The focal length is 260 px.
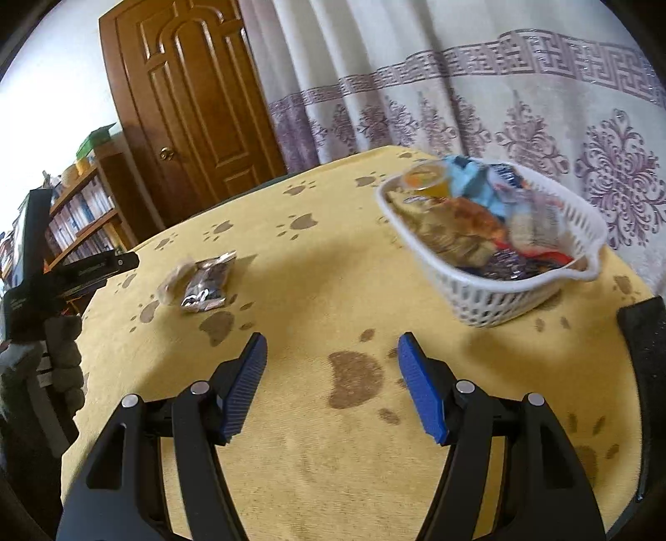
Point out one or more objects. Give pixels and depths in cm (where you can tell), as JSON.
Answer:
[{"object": "white plastic basket", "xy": [491, 293]}, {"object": "dark silver-brown packet", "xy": [209, 283], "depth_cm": 26.2}, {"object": "pale clear packet", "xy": [177, 276]}, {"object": "patterned curtain", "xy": [478, 91], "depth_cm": 25.3}]

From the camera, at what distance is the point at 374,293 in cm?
21.6

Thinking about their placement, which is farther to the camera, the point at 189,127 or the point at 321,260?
the point at 189,127

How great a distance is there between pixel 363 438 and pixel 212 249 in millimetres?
337

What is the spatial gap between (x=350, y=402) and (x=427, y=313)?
0.088 meters

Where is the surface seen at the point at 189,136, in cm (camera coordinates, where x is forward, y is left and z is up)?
(100.9, 71.0, 68.9)

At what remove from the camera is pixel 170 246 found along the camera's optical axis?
1.429 ft

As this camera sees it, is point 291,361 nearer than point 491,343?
No

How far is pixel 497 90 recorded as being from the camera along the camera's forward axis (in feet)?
0.721

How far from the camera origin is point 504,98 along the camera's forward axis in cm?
21.8

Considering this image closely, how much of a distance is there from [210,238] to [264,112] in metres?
0.995

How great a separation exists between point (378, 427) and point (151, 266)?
457 millimetres

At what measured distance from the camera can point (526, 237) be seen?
117 mm

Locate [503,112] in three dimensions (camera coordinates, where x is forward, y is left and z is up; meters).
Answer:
(0.235, -0.235, 0.218)

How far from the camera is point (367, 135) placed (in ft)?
1.903

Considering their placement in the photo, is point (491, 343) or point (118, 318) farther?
point (118, 318)

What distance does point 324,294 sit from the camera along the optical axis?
23.0 centimetres

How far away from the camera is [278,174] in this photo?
1.250 metres
